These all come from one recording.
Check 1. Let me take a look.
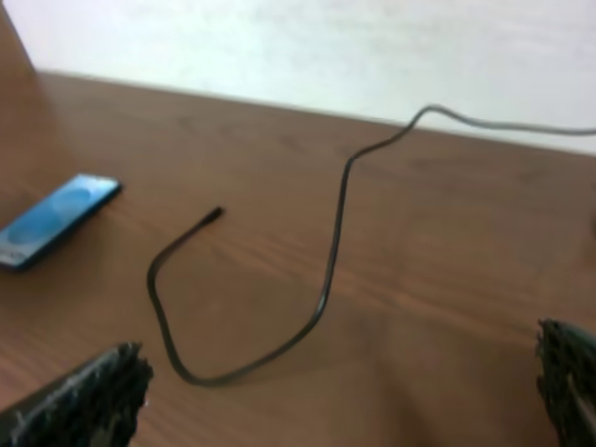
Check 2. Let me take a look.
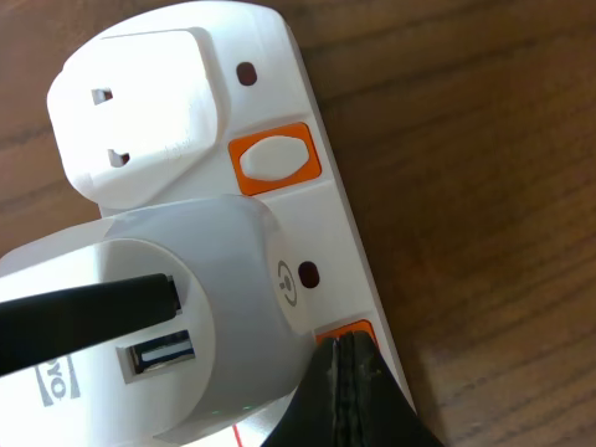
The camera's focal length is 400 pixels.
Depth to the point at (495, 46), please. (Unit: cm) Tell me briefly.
11.2cm, roughly.
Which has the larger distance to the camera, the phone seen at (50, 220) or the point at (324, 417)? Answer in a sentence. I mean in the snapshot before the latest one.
My answer is the phone seen at (50, 220).
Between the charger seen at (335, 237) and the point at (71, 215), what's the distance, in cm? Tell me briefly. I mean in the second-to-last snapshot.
Around 31.0cm, point to point.
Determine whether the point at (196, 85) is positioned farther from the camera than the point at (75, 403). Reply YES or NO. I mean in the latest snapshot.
YES.
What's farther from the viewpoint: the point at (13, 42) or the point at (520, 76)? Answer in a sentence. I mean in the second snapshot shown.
It would be the point at (13, 42).
